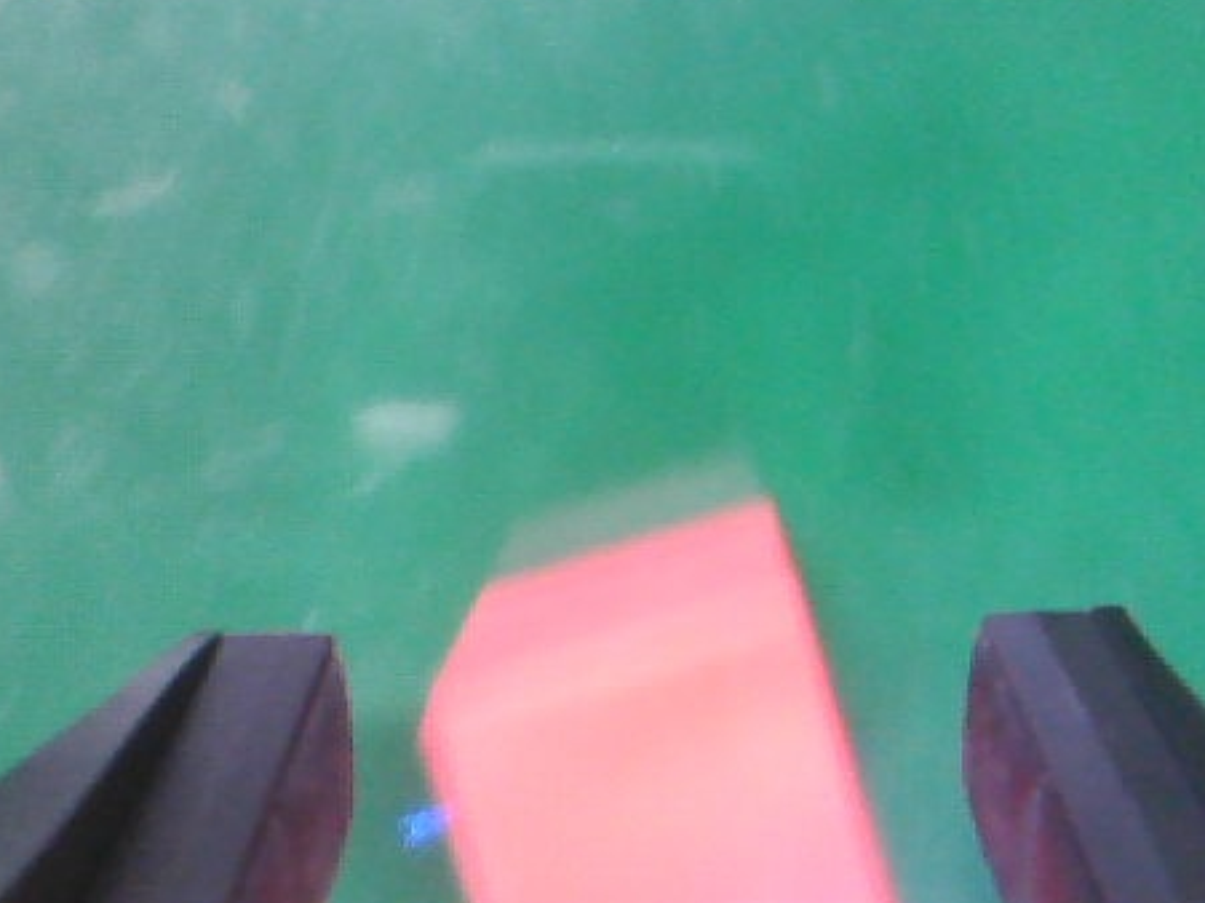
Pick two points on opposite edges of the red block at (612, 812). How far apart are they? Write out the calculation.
Physical span ≈ 3.7 cm
Edges: (457, 859), (846, 742)
Apparent span = √((846 - 457)² + (859 - 742)²) = 406 px
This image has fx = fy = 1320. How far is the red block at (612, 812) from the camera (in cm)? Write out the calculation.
Distance = focal length × physical span / apparent span = 1320 × 3.7 / 406 = 12.0 cm
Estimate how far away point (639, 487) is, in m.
0.155
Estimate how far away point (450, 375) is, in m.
0.154
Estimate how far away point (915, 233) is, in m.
0.152
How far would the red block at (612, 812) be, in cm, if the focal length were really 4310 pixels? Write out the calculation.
Distance = focal length × physical span / apparent span = 4310 × 3.7 / 406 = 39.3 cm
